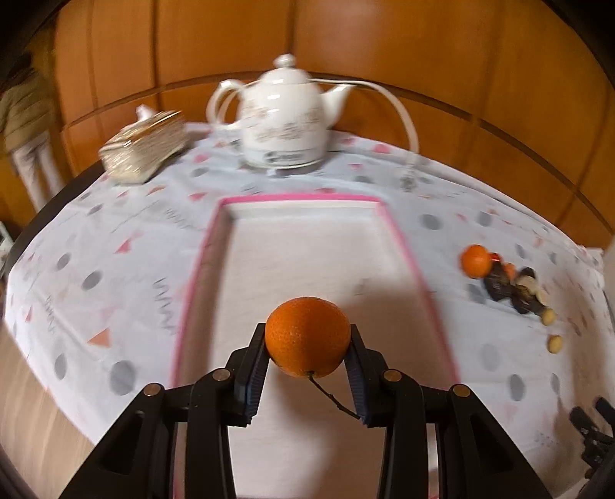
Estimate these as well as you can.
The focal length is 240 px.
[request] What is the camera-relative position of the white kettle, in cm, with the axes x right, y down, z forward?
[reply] (-2.8, -21.2, 27.9)
